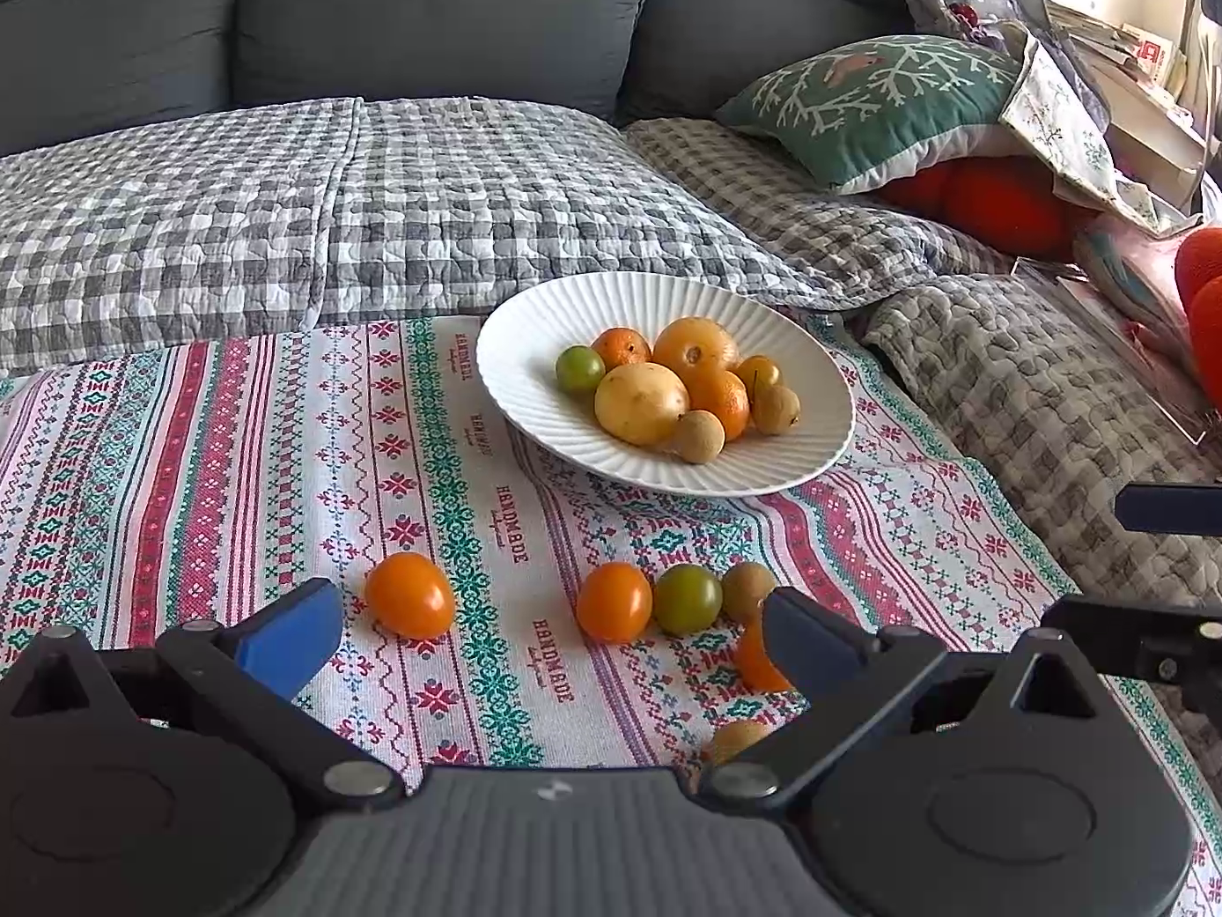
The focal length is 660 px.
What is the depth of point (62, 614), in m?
0.23
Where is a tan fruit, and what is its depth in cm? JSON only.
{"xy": [638, 404], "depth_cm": 32.9}
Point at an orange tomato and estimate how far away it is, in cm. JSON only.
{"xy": [408, 591], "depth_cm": 24.6}
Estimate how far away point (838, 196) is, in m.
0.59
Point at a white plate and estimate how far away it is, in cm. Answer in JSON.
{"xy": [520, 345], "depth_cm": 37.8}
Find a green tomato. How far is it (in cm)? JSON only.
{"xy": [687, 591], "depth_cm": 26.3}
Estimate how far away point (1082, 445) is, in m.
0.32
